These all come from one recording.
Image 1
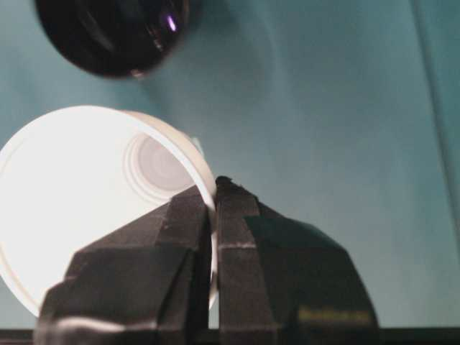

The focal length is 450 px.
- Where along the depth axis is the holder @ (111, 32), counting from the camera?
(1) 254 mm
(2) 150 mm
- 1
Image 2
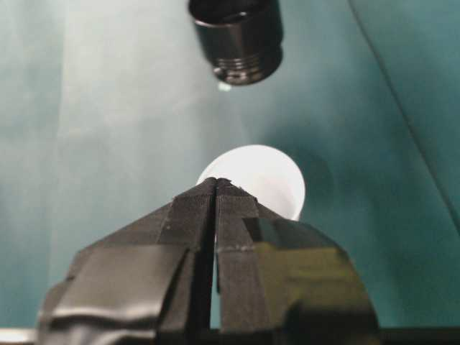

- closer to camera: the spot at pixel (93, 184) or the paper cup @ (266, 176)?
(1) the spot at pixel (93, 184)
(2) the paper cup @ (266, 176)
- 2
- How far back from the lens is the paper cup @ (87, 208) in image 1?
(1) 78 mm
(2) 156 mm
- 2
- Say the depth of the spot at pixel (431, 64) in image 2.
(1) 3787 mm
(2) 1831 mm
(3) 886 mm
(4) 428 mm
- 4
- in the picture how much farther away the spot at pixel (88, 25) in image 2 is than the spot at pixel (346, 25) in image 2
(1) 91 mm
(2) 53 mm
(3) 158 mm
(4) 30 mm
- 1
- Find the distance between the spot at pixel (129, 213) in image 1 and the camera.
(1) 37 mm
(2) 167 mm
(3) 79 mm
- 2
